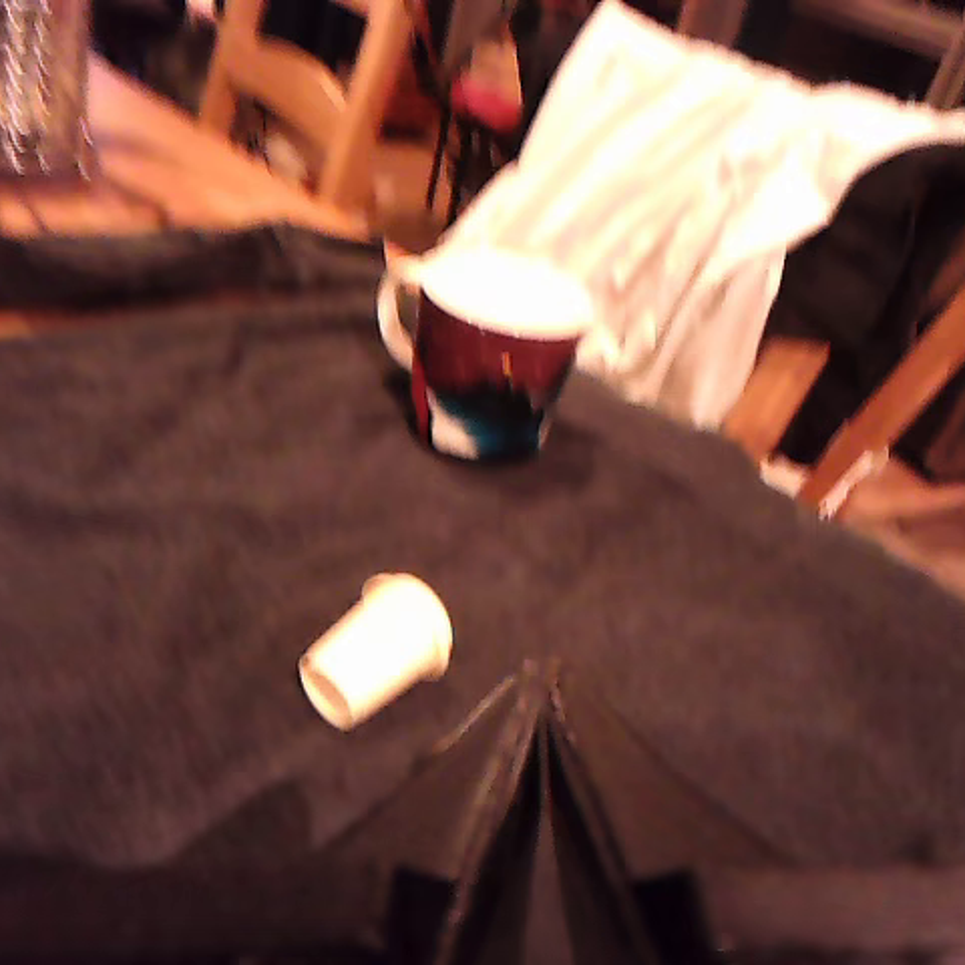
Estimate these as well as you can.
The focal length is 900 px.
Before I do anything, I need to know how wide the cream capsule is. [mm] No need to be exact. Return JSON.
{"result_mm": 33}
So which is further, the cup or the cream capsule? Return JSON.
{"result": "cup"}
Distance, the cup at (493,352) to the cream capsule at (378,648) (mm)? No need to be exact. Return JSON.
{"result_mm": 159}
